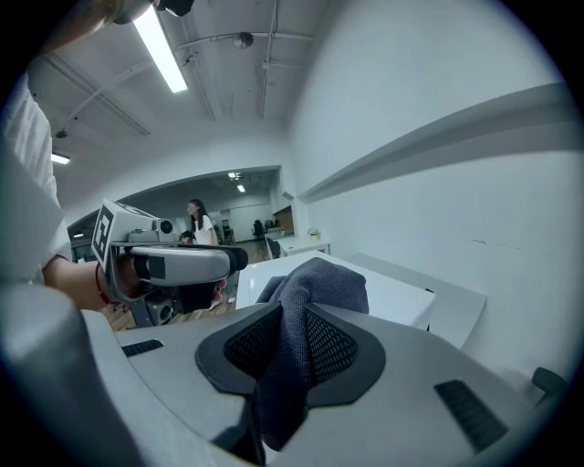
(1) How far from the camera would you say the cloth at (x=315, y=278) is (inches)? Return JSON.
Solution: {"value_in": 4.5}
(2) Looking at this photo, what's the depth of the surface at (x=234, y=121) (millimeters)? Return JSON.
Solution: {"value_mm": 2081}
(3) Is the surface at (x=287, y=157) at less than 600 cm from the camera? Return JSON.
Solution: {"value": true}
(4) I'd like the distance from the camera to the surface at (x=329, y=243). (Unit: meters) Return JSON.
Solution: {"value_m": 1.781}
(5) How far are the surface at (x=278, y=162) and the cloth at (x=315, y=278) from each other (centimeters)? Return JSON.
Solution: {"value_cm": 264.1}
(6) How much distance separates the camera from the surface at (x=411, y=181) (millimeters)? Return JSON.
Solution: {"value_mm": 624}
